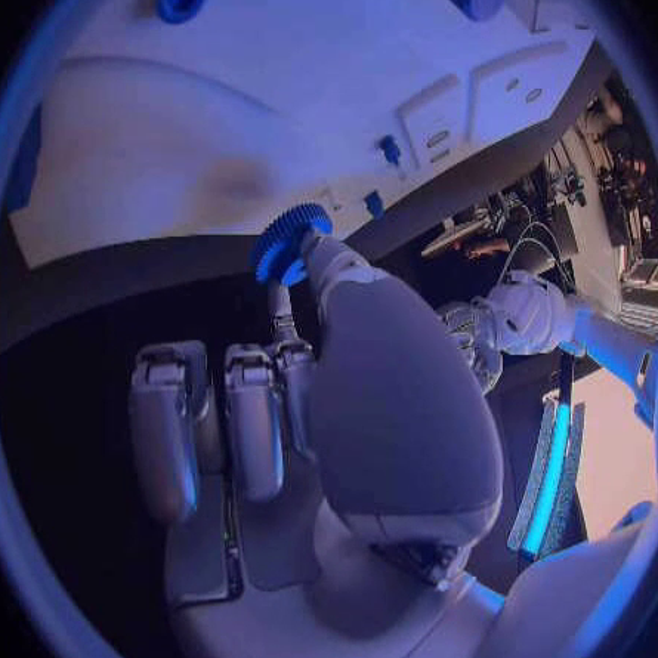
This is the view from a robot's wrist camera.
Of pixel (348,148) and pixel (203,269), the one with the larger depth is pixel (203,269).
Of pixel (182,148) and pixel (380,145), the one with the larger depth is pixel (380,145).
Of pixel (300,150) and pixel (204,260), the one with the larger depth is pixel (204,260).
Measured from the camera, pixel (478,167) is 24 cm away.
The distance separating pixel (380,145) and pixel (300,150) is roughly 7 cm.
